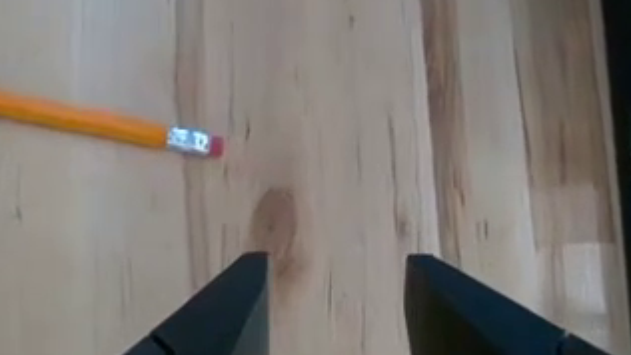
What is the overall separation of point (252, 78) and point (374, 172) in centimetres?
5.6

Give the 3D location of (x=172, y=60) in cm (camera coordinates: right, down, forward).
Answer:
(-4.8, -3.9, 21.6)

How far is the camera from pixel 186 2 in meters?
0.22

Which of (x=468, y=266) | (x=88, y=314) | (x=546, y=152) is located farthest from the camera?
(x=546, y=152)

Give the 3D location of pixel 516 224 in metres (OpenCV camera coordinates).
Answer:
(0.079, 0.019, 0.261)

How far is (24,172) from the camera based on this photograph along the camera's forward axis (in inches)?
7.61

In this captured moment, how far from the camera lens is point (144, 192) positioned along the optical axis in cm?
20.7

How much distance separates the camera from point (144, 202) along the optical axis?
206 millimetres

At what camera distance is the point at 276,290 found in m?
0.22

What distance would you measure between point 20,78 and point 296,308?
0.381ft

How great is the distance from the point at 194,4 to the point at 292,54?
0.04 m

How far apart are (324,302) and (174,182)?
0.07 metres

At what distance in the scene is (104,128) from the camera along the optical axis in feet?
0.66

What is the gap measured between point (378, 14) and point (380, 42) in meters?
0.01

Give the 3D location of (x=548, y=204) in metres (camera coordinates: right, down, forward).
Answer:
(0.094, 0.011, 0.268)

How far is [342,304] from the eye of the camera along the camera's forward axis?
0.23 m

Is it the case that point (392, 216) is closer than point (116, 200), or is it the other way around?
point (116, 200)

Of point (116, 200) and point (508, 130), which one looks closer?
point (116, 200)

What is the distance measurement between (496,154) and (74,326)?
169mm

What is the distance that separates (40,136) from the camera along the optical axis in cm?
19.7

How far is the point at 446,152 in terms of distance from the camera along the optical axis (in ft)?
0.83

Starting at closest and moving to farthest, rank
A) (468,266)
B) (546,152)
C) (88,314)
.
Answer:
(88,314), (468,266), (546,152)
